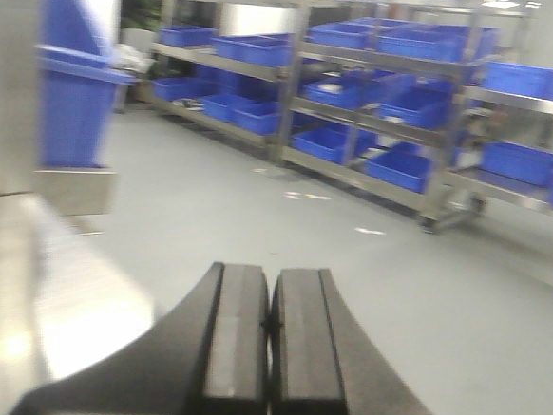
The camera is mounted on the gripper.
Prompt: Farther one, the spot at pixel column 406, row 186 or the spot at pixel column 487, row 369?
A: the spot at pixel column 487, row 369 B: the spot at pixel column 406, row 186
Response: B

Prompt: Quick one: depth of the spot at pixel column 6, row 175?
A: 55 cm B: 118 cm
Response: A

Prompt: Tell me the distance from the viewpoint to the spot at pixel column 332, row 237.
A: 490 cm B: 111 cm C: 1031 cm D: 233 cm
Response: D

Prompt: Say which is more distant from the camera: the spot at pixel column 58, row 412 or the spot at pixel column 21, row 319.
A: the spot at pixel column 58, row 412 B: the spot at pixel column 21, row 319
Response: B

Prompt: If I'm looking through this camera, how far away is the spot at pixel column 466, row 289?
A: 19 cm B: 94 cm C: 43 cm D: 206 cm
Response: D

Prompt: What's the as-the-crow-flies distance from the spot at pixel column 466, row 289 to the spot at pixel column 332, row 237?
A: 63 cm B: 29 cm
Response: A

